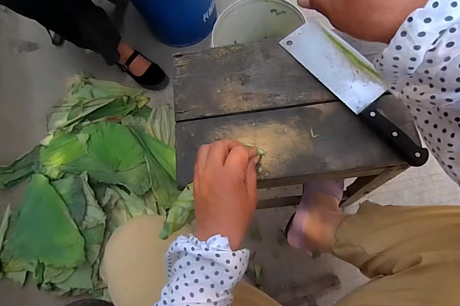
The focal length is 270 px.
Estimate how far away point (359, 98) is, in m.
0.407
